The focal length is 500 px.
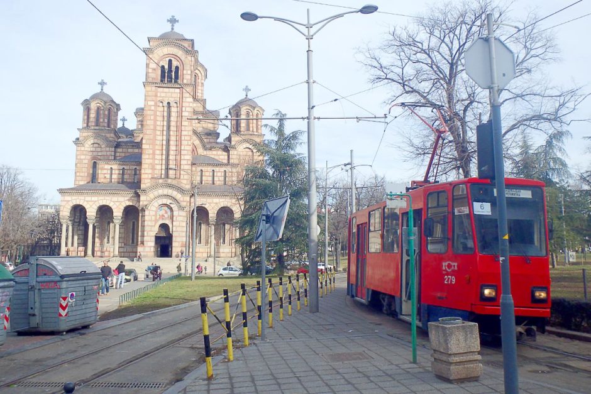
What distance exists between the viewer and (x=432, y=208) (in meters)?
10.2

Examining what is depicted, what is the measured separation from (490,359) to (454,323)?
1.92m

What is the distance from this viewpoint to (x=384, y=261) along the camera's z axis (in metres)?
13.0

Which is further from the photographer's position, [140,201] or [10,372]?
[140,201]

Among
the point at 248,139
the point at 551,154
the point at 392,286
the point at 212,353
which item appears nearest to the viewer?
the point at 212,353

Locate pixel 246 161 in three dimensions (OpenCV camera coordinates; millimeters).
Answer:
(-5429, -3923, 55281)

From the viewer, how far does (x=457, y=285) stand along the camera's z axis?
9148 mm

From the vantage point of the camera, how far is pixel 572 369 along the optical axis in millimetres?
7531

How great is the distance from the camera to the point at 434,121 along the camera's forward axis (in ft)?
65.1

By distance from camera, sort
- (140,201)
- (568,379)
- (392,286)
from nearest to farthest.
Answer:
(568,379) < (392,286) < (140,201)

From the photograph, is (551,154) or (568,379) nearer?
(568,379)

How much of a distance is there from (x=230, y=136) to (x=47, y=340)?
58.6m

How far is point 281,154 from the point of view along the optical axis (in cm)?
3672

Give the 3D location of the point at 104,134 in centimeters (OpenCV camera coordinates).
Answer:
(-2486, -808, 6444)

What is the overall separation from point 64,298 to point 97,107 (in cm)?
6011

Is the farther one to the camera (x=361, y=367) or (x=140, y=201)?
(x=140, y=201)

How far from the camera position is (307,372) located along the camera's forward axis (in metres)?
7.30

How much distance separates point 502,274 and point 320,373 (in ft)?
10.00

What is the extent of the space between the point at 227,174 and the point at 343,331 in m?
51.8

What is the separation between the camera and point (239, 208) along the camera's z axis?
51.6m

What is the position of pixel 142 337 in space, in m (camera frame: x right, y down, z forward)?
(-3.58, 3.28, 11.59)

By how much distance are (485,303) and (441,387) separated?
9.36ft

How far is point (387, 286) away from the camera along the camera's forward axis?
1268 cm
